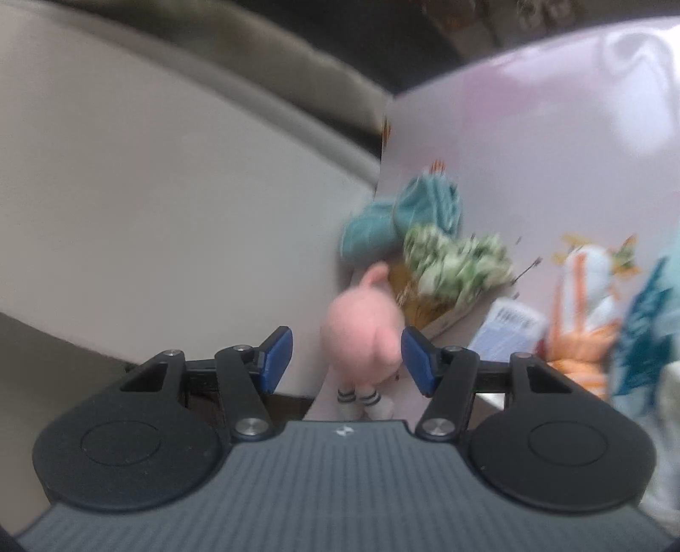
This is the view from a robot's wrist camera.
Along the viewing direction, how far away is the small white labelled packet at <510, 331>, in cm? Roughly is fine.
18 cm
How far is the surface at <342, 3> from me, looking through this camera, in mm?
465 mm
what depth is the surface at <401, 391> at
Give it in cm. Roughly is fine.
28 cm
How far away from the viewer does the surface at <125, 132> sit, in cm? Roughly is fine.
26 cm
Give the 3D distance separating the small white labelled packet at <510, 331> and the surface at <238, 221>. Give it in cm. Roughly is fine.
30 cm
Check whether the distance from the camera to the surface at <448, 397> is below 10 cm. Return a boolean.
true
